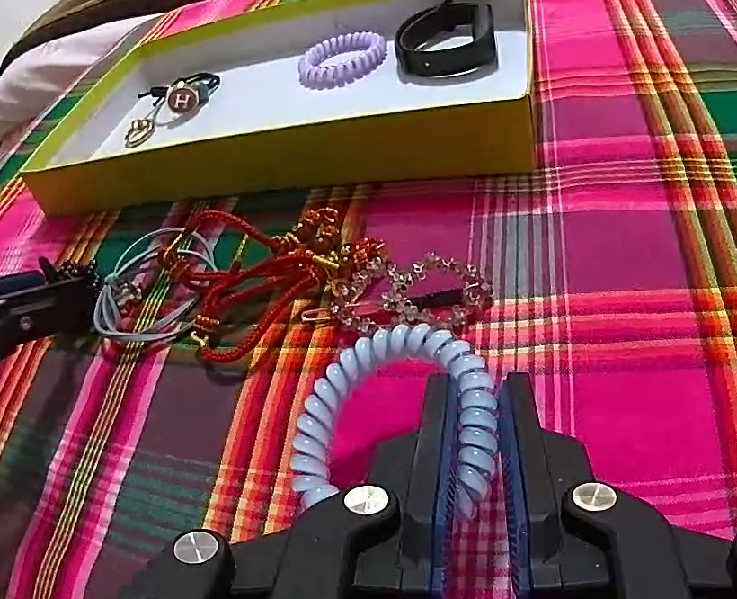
Q1. the depth at point <272, 74>?
A1. about 0.313 metres

Q2. What depth would a depth sensor at the camera report for point <397, 39>?
A2. about 0.269 metres

Q3. Estimate how far point <455, 23> lies from point <397, 39> in the physical scene.
A3. about 0.048 metres

Q4. How far from the camera would you say point <673, 20> is?
A4. about 0.248 metres

Q5. From where this photo was taken, how far away is point <91, 31>?
A5. about 0.661 metres

